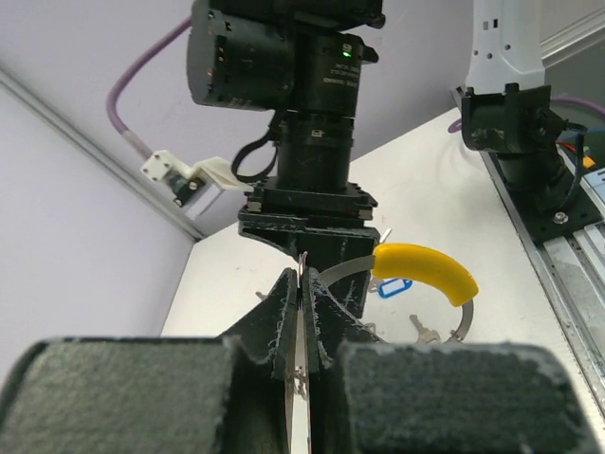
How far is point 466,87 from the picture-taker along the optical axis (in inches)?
16.32

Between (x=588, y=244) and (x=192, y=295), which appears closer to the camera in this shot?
(x=588, y=244)

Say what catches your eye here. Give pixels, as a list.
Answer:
- yellow segment (426,271)

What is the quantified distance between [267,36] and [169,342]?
22.4cm

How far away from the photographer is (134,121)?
803 mm

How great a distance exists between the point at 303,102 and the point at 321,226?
0.085m

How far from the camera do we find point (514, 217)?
18.04 inches

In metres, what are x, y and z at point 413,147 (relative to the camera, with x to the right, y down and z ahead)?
(0.202, -0.144, 0.673)

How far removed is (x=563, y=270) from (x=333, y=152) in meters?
0.298

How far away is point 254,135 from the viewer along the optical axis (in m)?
0.799

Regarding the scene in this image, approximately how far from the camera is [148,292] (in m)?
0.848

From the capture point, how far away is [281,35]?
22.6 cm

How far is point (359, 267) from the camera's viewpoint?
0.900 feet

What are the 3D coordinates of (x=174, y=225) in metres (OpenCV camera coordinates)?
(-0.344, -0.005, 0.995)

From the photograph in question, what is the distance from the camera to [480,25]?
1.246ft

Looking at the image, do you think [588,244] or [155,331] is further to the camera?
[155,331]

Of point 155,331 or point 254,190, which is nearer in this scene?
point 254,190

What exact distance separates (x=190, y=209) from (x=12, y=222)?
23.01 inches
